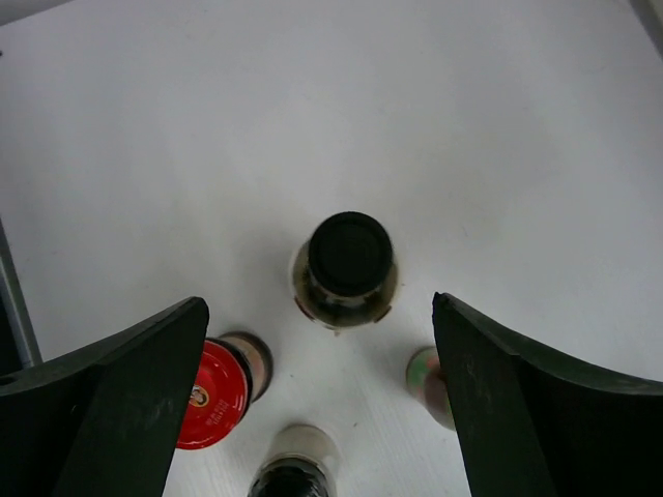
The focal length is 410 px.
Query: From where this photo was taken, how far away is the surface at <153, 95>?
Result: about 42.2 cm
Query: Give me the depth of the surface at <54, 171>.
Result: about 41.1 cm
Query: How far does the surface at <430, 53> lie from the point of view of this shot?
Result: about 42.5 cm
